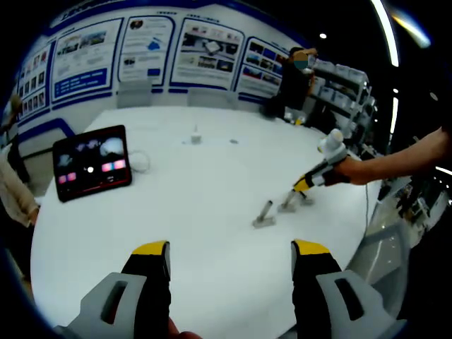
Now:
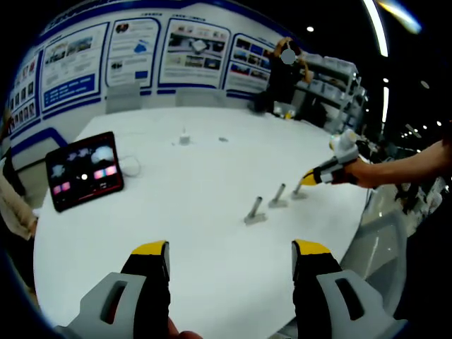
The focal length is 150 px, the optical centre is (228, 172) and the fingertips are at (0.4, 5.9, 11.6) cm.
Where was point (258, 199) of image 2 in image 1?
[268, 203]
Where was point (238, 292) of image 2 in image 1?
[240, 294]
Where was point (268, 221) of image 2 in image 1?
[277, 225]
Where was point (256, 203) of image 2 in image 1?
[266, 207]
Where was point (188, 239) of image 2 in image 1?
[193, 239]
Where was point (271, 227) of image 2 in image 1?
[279, 231]
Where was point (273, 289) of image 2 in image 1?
[276, 292]
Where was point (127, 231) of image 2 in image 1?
[131, 227]
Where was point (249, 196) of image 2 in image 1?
[258, 200]
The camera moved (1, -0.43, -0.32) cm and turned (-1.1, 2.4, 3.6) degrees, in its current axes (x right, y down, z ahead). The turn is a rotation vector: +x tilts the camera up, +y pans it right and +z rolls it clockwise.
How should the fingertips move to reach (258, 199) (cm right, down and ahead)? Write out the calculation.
Same point in image 1: (268, 203)
Lens distortion: small
Without the rotation = (268, 203) rotated by (1.1, -2.4, -3.6) degrees = (263, 197)
Disparity in x = 263 - 258 = 5 px, too small to triangulate
Depth by eye ≈ 29.2 cm
Right of the camera = (x - centre x) · depth / focal length = (258 - 228) · 29.2 / 150 = 5.8 cm
Down from the camera = (y - centre y) · depth / focal length = (199 - 172) · 29.2 / 150 = 5.3 cm
From the fingertips = (right, down, depth) - fingertips = (5.8, 5.3, 29.2) - (0.4, 5.9, 11.6) = (5.4, -0.6, 17.6) cm
Between the fingers? no
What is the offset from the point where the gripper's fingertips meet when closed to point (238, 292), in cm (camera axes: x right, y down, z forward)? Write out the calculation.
Same point in image 1: (240, 294)
Lens distortion: too large to triangulate
Depth by eye ≈ 18.3 cm
Right of the camera ≈ 1.6 cm
Down from the camera ≈ 19.2 cm
From the fingertips = (right, down, depth) - fingertips = (1.6, 19.2, 18.3) - (0.4, 5.9, 11.6) = (1.2, 13.3, 6.7) cm
Between the fingers? no
